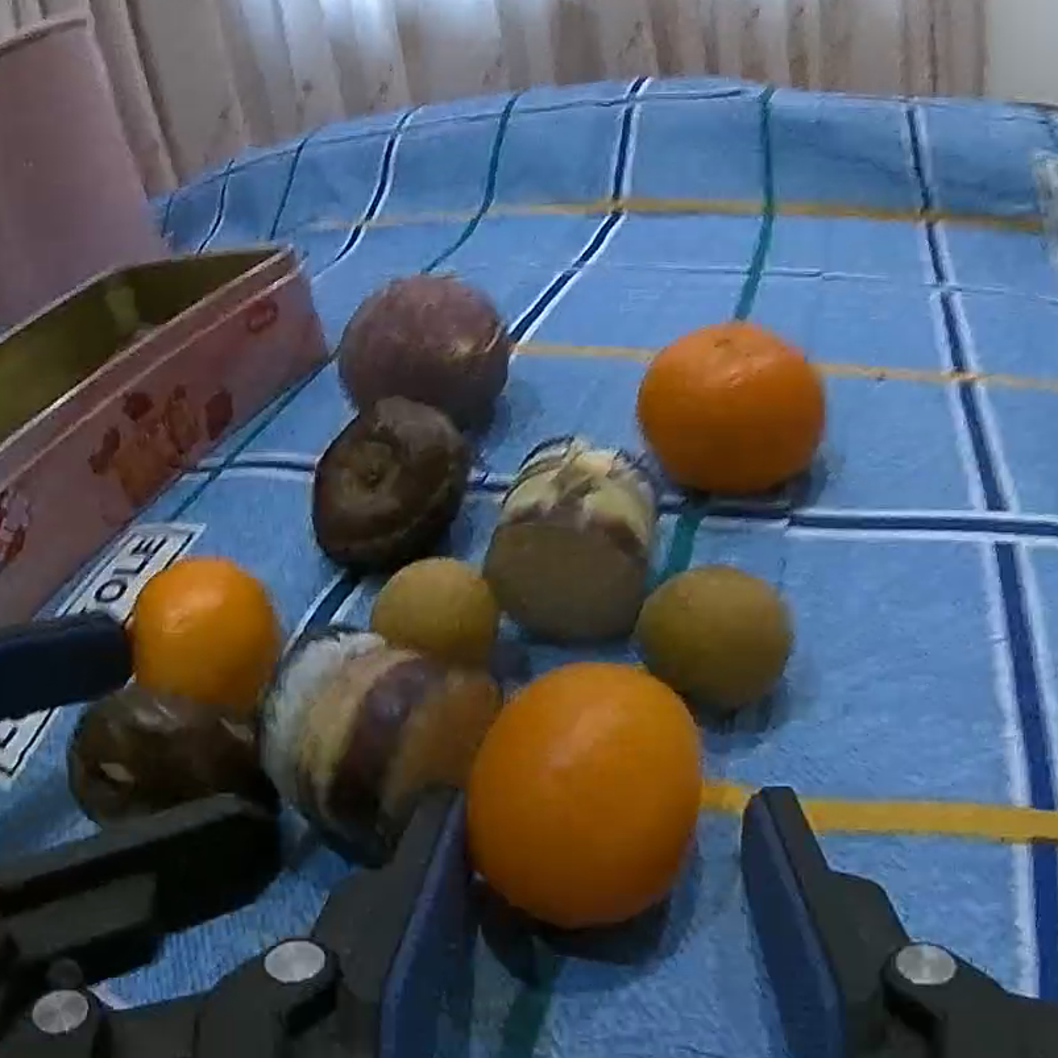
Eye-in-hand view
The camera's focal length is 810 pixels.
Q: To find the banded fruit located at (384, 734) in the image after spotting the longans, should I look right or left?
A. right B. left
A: B
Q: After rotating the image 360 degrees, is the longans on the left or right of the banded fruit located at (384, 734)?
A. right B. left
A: A
